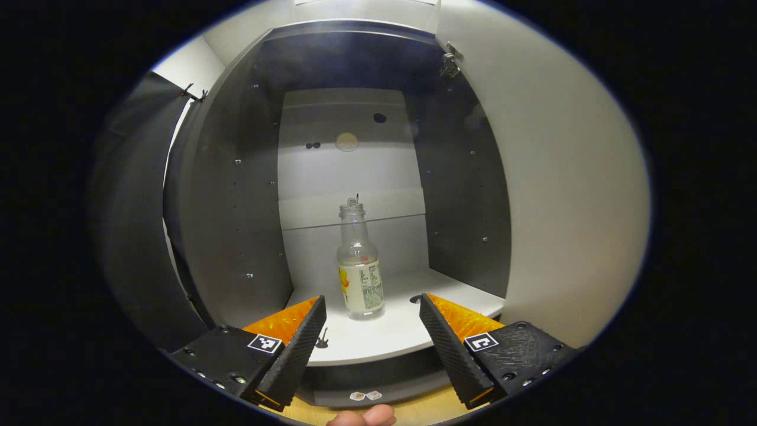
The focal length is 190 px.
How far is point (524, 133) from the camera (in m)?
0.143
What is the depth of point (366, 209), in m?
0.396
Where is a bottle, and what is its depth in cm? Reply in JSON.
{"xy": [361, 284], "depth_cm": 23.2}
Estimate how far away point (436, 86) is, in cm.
28.5
